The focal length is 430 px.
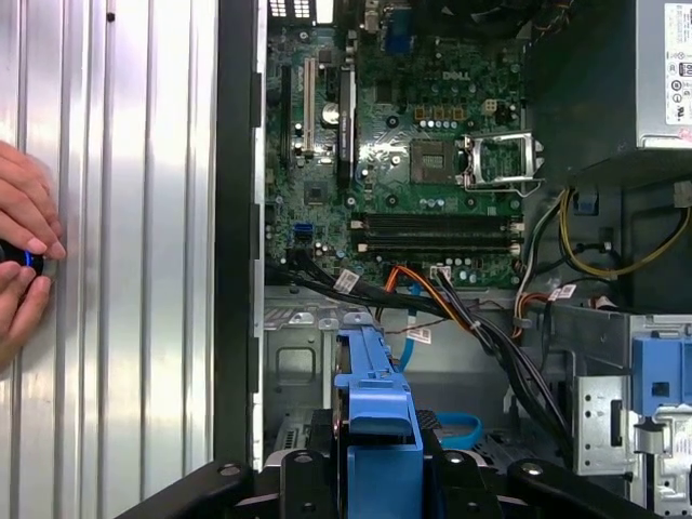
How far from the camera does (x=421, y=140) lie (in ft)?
1.323

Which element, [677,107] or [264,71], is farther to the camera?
[677,107]

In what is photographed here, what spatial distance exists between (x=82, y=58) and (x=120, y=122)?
7.2cm

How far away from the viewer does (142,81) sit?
41.2 cm

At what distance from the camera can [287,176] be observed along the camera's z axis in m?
0.397

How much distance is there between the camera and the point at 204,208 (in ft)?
1.352

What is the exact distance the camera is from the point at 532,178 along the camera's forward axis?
38.7 cm

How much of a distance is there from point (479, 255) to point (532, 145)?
10.9 cm

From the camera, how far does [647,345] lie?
0.834ft

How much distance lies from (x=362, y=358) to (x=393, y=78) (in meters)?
0.312

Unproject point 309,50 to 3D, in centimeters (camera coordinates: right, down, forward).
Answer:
(-3.2, -20.1, 40.0)

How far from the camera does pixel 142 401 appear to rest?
0.408m

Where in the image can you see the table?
(130, 347)

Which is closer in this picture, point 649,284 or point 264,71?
point 264,71

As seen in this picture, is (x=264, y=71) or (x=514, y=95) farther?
(x=514, y=95)

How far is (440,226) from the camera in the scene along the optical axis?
0.398 m

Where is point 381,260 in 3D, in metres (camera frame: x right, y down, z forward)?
(0.034, -0.004, 0.390)

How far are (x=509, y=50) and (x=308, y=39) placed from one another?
19.2cm
